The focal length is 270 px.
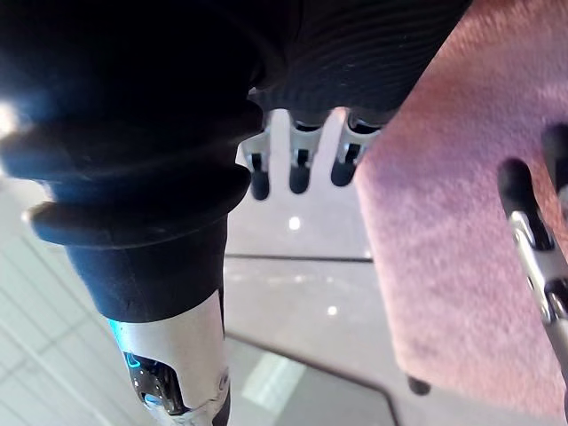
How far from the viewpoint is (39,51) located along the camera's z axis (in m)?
0.041

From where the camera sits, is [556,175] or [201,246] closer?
[201,246]

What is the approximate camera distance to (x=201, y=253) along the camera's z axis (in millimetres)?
68

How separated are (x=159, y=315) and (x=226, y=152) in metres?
0.045

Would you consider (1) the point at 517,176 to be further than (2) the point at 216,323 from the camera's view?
Yes

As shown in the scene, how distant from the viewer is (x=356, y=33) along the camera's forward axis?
6.1 cm

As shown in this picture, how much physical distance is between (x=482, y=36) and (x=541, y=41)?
2.8 centimetres

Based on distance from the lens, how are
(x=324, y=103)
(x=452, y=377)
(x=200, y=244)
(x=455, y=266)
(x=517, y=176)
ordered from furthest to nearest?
1. (x=452, y=377)
2. (x=455, y=266)
3. (x=517, y=176)
4. (x=324, y=103)
5. (x=200, y=244)

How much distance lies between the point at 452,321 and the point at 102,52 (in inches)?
9.78

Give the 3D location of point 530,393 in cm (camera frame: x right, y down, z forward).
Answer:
(19.1, 12.8, 19.7)

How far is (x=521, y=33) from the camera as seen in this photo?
0.135 meters

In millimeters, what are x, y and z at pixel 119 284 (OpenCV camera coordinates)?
(-37, 14, 63)

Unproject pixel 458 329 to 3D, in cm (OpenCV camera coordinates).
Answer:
(13.8, 8.1, 20.4)

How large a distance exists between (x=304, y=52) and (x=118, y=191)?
5.4cm

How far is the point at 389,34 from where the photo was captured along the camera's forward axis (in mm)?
61

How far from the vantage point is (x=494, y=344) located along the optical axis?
0.195 meters

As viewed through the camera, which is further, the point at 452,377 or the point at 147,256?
the point at 452,377

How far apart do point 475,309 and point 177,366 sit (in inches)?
7.90

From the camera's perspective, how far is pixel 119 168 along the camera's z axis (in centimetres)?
4.7

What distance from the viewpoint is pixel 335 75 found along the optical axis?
0.075 m

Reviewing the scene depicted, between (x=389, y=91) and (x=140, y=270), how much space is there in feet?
0.277

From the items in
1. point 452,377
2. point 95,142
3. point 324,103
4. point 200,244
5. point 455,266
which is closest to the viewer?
point 95,142

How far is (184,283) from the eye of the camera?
69 millimetres
